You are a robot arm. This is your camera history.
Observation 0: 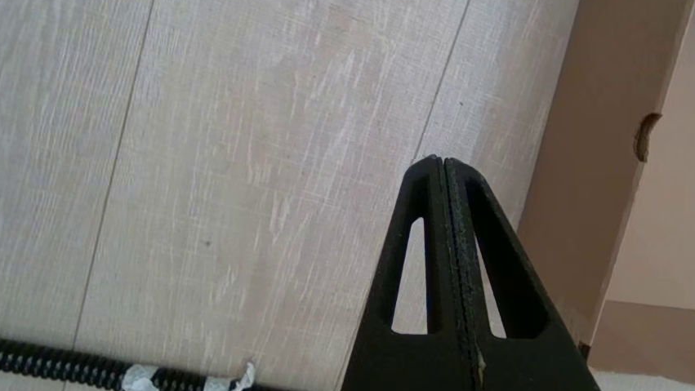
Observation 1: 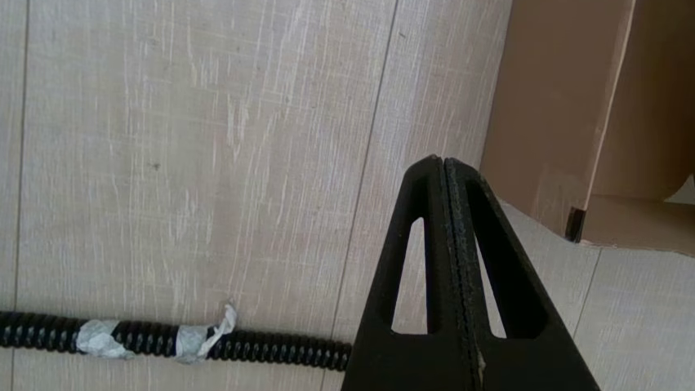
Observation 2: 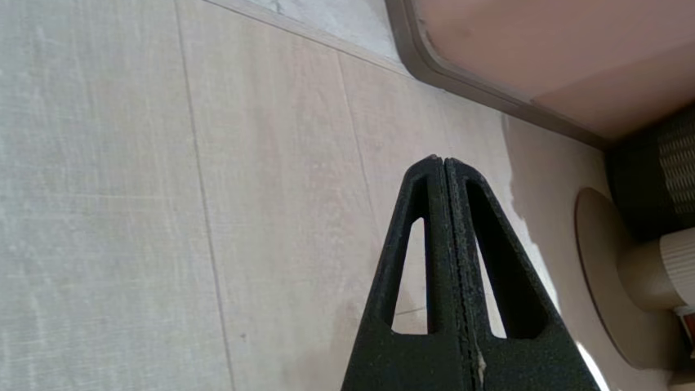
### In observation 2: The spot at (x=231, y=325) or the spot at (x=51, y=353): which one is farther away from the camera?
The spot at (x=231, y=325).

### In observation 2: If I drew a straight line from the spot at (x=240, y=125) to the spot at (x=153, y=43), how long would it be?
92 mm.

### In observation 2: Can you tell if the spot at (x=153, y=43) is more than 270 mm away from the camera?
Yes.

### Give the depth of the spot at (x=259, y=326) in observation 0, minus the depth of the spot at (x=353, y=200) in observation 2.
-126 mm.

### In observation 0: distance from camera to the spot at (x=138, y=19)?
358 mm.

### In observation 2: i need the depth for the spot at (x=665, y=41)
769 mm.

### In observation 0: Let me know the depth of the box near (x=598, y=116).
331 mm.

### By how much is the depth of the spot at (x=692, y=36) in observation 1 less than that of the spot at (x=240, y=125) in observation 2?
116 mm.

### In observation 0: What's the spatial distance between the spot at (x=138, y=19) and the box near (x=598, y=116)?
307 mm.

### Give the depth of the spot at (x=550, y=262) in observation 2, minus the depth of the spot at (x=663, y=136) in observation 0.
386 mm.

